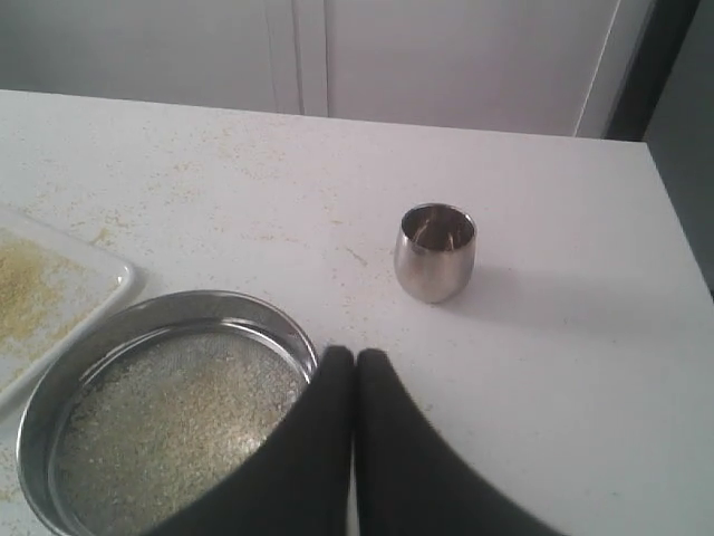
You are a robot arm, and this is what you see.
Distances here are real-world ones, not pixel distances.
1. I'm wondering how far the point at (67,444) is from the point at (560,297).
436 millimeters
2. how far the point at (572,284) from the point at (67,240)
512 millimeters
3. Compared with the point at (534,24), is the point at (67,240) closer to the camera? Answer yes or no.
yes
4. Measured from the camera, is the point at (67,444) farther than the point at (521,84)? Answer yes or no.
no
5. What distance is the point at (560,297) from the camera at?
530 millimeters
